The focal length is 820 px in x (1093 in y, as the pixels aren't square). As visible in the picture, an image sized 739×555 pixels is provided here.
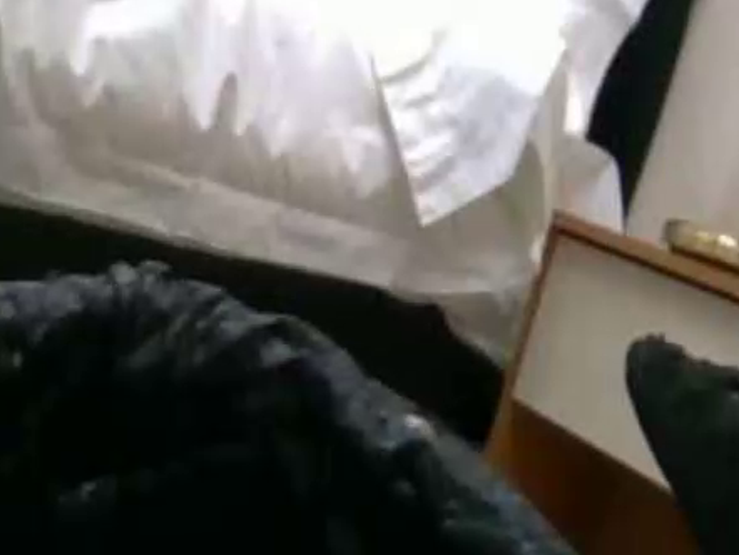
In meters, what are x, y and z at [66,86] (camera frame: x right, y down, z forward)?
(-0.205, -0.098, 0.534)

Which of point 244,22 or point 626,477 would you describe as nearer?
point 244,22

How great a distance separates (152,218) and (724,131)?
914 mm

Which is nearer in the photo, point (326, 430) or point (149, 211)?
point (326, 430)

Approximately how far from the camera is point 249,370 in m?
0.24

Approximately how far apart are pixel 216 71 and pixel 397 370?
411mm

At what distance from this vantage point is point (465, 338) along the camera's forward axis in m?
0.97

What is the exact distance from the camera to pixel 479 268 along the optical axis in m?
0.86

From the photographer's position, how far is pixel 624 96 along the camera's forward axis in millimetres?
1281

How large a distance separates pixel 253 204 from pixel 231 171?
35mm

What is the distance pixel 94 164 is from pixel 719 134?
0.97 meters

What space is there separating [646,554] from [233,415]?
39.63 inches

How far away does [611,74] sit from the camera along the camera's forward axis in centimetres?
125.9

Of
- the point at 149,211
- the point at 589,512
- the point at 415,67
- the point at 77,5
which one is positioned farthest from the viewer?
the point at 589,512

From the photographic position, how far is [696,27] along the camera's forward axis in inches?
51.00

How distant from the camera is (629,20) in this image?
1.21 metres

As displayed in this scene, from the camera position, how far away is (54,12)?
0.52 meters

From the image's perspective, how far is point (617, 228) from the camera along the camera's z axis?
1.25m

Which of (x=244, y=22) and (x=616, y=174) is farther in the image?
(x=616, y=174)

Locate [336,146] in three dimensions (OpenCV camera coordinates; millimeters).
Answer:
(-32, -87, 737)

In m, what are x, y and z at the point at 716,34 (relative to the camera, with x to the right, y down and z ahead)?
(0.485, -0.257, 1.277)

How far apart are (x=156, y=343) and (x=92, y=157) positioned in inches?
14.69

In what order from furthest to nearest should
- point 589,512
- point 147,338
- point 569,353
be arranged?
1. point 589,512
2. point 569,353
3. point 147,338
